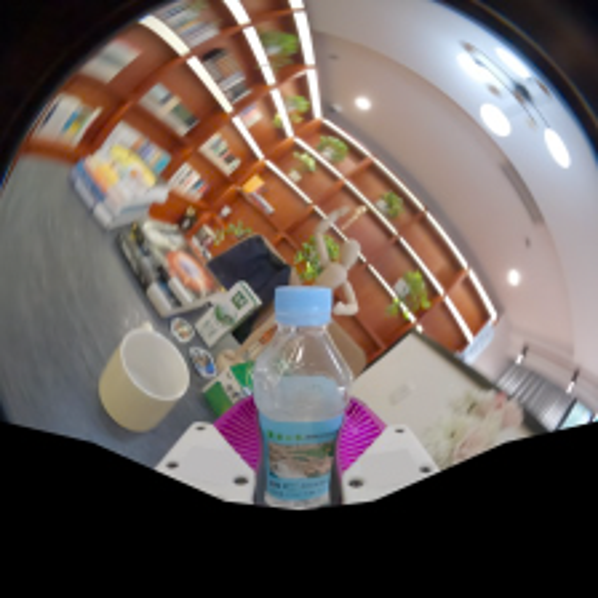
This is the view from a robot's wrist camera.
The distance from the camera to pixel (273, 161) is 2.372m.
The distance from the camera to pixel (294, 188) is 2.318m.
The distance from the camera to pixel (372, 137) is 2.035m.
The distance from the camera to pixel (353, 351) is 1.042m.
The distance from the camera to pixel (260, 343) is 0.408m.
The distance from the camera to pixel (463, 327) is 2.246m.
